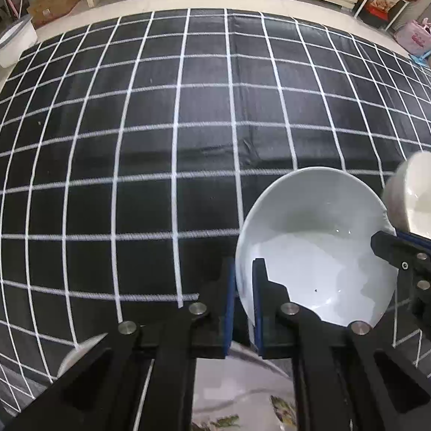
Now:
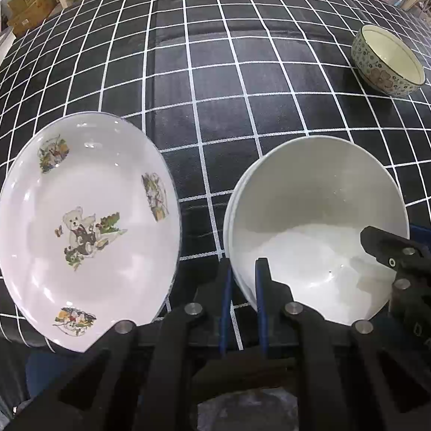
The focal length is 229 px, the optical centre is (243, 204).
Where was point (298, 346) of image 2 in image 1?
on the gripper
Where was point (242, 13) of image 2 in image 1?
[352, 121]
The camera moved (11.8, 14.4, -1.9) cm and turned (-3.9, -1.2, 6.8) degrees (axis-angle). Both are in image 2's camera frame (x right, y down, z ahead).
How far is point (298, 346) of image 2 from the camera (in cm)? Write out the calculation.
Match in image 1: it moves with the camera, so can't triangulate
Depth by eye ≈ 6.2 cm
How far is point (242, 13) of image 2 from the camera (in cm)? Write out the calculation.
Match in image 1: (352, 121)
Lens distortion: too large to triangulate
Depth by eye ≈ 23.7 cm
